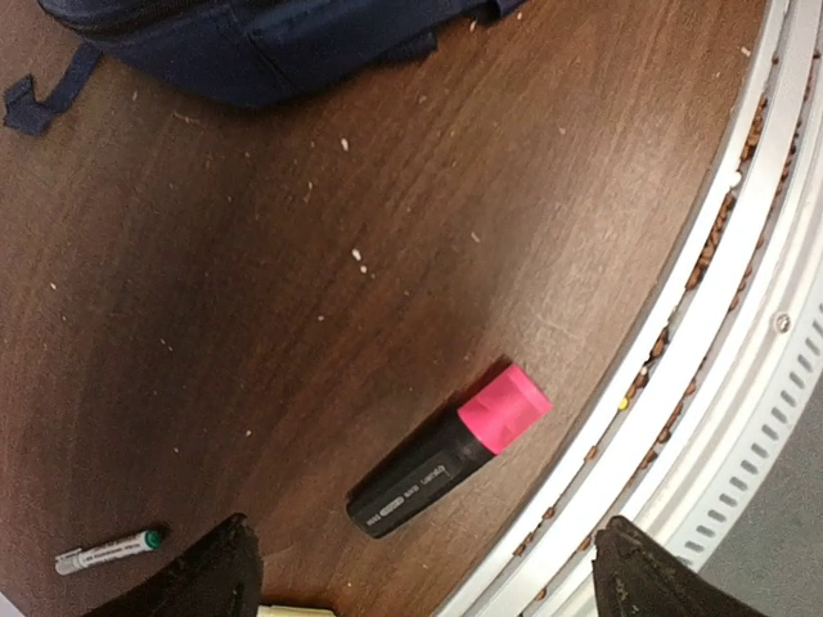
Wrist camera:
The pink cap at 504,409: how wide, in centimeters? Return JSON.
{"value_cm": 3.2}
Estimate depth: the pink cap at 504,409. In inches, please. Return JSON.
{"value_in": 6.9}
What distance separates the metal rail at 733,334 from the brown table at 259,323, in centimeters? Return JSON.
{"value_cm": 23.4}
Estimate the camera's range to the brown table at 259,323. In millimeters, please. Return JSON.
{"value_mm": 191}
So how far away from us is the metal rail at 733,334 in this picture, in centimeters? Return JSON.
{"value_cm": 18.1}
